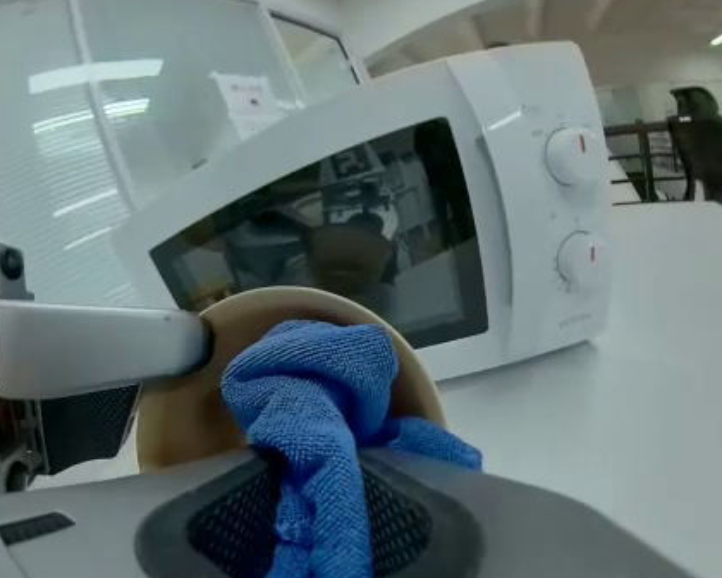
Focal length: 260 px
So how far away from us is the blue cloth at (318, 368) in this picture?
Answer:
88 millimetres
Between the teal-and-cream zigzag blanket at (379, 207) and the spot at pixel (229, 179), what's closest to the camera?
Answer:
Not found
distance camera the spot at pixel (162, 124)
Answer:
711 millimetres
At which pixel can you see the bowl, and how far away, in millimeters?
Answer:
(167, 417), 102 millimetres
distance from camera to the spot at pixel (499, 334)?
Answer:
208 millimetres
